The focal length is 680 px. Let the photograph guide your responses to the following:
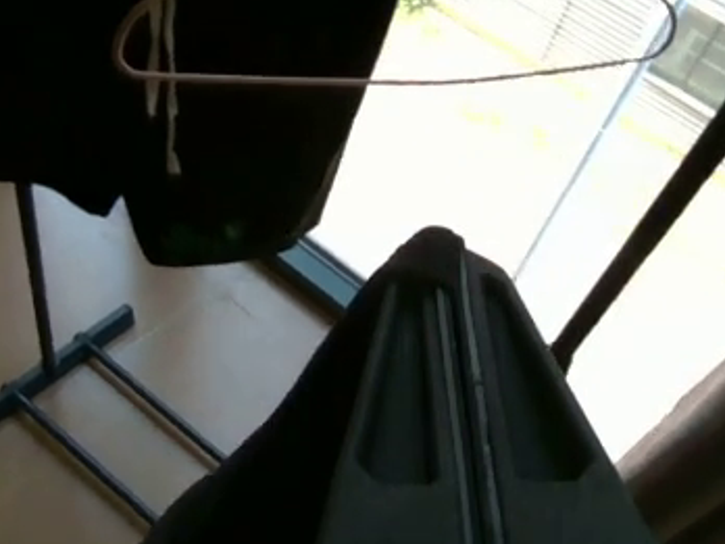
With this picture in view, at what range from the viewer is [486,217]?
1.314 meters

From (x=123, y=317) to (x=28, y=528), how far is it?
0.432 metres

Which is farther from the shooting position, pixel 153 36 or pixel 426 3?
pixel 426 3

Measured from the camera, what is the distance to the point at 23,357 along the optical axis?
52.83 inches

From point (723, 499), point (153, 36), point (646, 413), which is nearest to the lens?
point (153, 36)

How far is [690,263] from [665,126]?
243mm

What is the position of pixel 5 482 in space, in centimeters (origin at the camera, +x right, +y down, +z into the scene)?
(-61.4, 36.4, 117.0)

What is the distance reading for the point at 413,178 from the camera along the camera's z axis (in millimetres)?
1369

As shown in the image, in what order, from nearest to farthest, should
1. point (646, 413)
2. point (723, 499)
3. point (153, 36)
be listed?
point (153, 36) < point (723, 499) < point (646, 413)

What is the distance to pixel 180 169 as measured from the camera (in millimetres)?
773

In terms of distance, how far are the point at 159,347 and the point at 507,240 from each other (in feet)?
2.394

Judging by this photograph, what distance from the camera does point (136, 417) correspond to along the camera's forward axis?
1282 millimetres

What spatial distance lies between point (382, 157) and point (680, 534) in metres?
0.877

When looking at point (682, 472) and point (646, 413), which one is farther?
point (646, 413)

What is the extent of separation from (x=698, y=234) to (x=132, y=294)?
1112mm

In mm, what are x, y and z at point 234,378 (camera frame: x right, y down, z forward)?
(-255, 215, 1366)

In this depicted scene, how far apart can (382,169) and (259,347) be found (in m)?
0.450

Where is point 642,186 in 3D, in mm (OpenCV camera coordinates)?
(464, -141, 1096)

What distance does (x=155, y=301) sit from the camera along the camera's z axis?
1456 mm

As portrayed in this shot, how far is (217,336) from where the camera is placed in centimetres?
142.7

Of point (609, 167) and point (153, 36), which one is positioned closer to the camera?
point (153, 36)

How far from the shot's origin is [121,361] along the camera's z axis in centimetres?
134.9

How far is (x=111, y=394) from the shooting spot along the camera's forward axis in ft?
4.280
